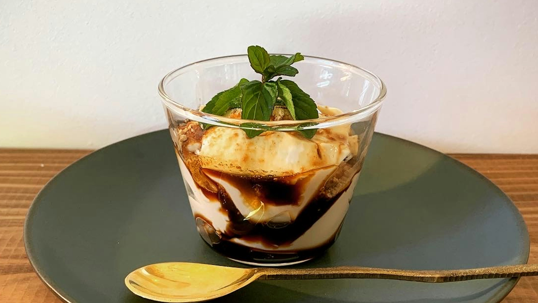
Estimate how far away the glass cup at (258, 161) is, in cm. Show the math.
Opposite edges: (158, 93), (385, 93)
True size ≈ 9.2 cm
Size in pixels = 385 − 158 = 227 px
Focal length ≈ 630 px
Depth = focal length × true size ÷ size in pixels = 630 × 9.2 ÷ 227 = 25.5 cm
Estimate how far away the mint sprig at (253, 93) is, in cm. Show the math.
Opposite edges: (201, 109), (318, 109)
True size ≈ 4.8 cm
Size in pixels = 318 − 201 = 117 px
Depth = focal length × true size ÷ size in pixels = 630 × 4.8 ÷ 117 = 25.8 cm
